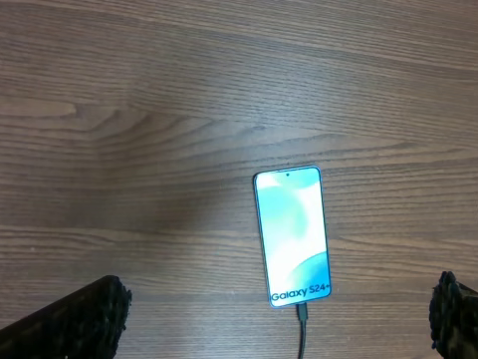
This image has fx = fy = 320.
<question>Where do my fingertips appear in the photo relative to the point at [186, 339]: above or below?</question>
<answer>above</answer>
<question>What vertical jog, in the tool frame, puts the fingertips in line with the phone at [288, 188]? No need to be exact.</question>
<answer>4 inches down</answer>
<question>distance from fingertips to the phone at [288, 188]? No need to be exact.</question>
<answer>10 inches</answer>
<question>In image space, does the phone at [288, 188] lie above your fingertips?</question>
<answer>yes</answer>
